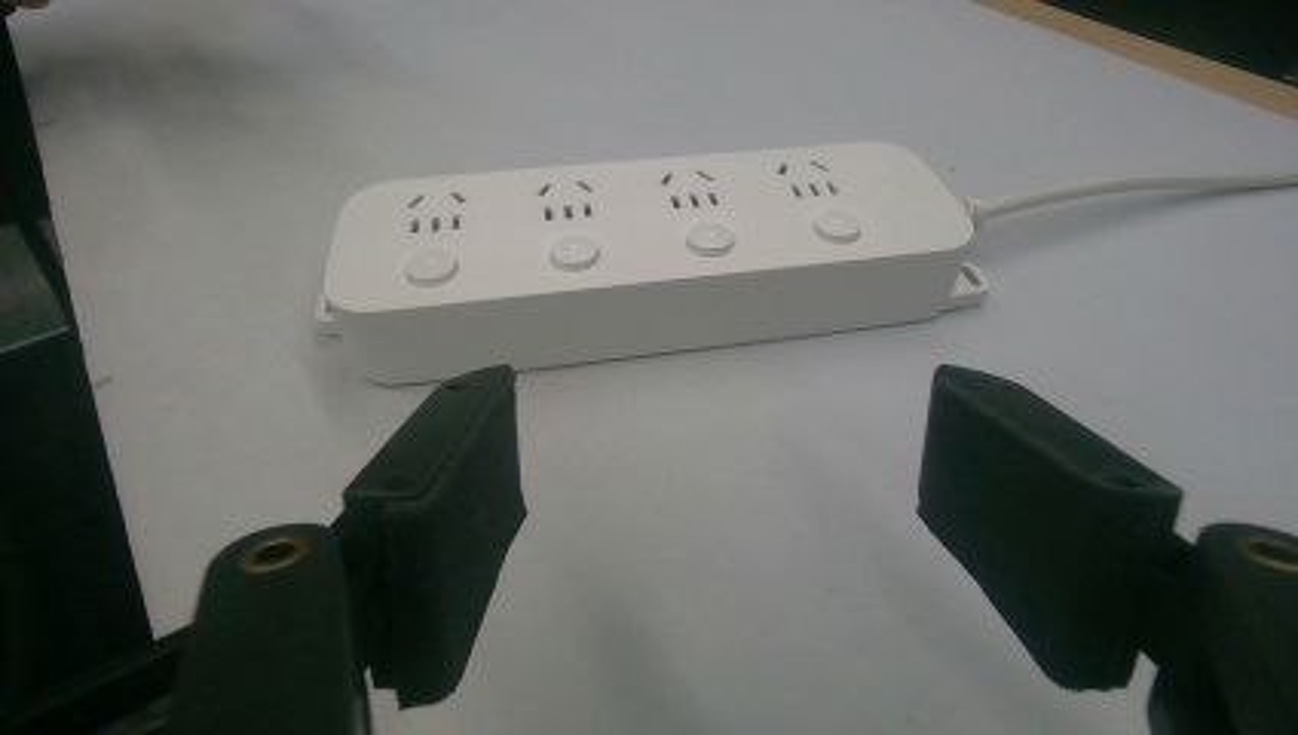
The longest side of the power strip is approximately 20.1 cm.
